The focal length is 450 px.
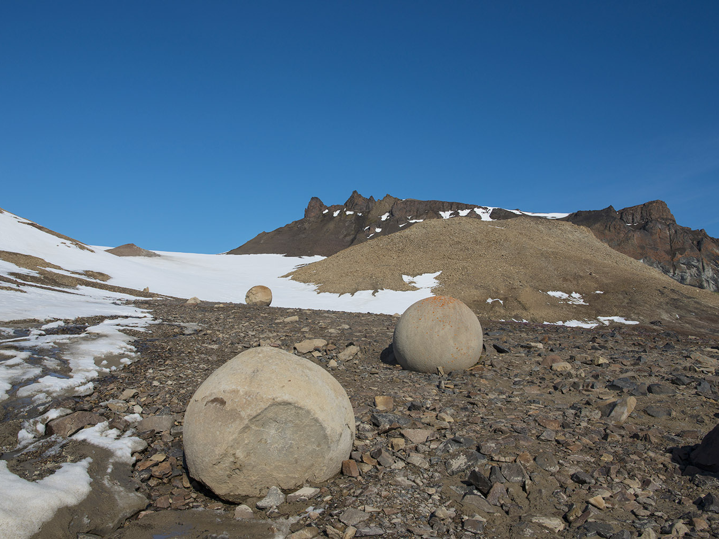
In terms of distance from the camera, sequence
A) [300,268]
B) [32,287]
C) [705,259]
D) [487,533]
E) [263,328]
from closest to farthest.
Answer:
[487,533] → [263,328] → [32,287] → [300,268] → [705,259]

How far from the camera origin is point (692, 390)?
950 centimetres

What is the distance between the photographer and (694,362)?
12.2 meters

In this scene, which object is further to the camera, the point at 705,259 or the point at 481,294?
the point at 705,259

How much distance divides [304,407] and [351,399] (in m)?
3.28

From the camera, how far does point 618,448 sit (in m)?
6.65

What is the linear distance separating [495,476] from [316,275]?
39.2 meters

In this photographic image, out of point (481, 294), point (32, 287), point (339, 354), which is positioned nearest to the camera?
point (339, 354)

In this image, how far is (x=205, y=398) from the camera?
18.1ft

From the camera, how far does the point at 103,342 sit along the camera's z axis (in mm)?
10708

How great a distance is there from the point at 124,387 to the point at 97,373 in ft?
2.90

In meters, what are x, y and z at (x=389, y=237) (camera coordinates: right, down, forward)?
(3.24, -3.39, 48.19)

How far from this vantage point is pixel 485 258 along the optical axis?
131 ft

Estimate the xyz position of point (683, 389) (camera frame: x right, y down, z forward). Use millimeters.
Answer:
(6864, 2554, 9540)

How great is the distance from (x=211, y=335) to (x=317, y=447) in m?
8.60

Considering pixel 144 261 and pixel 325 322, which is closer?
pixel 325 322

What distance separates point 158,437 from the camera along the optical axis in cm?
683

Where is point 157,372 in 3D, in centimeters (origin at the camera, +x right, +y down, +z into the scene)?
(-423, 216, 935)

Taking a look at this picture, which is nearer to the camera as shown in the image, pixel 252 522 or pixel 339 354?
pixel 252 522

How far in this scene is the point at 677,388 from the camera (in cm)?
957

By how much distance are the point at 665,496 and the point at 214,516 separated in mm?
5372

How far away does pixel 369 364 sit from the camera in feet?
37.2

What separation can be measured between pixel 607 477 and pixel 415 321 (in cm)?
542
